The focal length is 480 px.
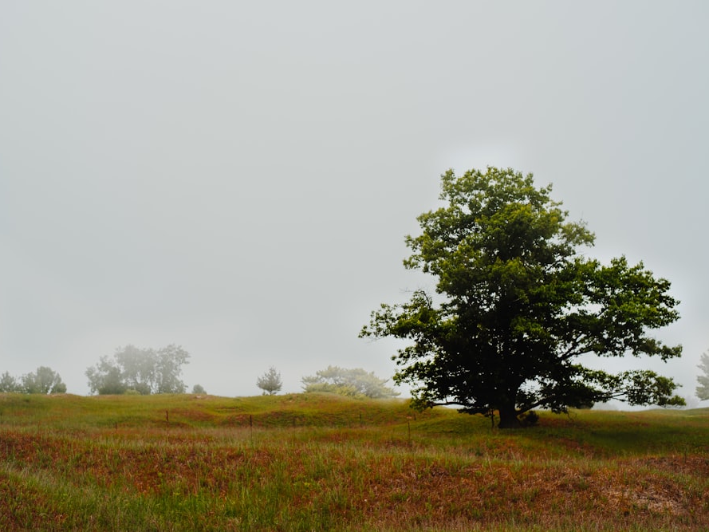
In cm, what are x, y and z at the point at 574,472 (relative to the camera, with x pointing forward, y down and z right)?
(1477, 628, 669)

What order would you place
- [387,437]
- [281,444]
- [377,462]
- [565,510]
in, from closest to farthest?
[565,510] → [377,462] → [281,444] → [387,437]

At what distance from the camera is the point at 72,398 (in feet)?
143

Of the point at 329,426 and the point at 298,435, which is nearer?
the point at 298,435

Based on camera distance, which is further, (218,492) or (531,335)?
(531,335)

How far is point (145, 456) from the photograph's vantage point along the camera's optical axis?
16.1 metres

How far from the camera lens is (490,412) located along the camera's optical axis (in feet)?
95.6

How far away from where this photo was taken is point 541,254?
28.8 meters

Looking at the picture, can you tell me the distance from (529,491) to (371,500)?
440 centimetres

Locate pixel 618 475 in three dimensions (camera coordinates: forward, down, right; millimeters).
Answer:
(14732, 6354, 7992)

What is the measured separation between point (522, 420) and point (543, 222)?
41.6ft

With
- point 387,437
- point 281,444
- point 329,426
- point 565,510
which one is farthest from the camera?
point 329,426

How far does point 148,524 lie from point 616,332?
24267 millimetres

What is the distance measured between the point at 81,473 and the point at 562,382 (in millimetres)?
24211

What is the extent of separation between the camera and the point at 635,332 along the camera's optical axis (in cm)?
2667

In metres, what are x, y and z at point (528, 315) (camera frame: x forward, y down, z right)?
(27.56, 2.81, 9.88)

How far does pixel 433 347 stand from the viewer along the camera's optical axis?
28540mm

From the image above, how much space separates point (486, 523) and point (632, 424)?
2600 cm

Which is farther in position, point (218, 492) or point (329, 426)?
point (329, 426)

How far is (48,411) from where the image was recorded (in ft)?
122

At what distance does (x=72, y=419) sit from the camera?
33.0m

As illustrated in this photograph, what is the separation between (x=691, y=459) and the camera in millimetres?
19296

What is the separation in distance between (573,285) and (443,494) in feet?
57.1
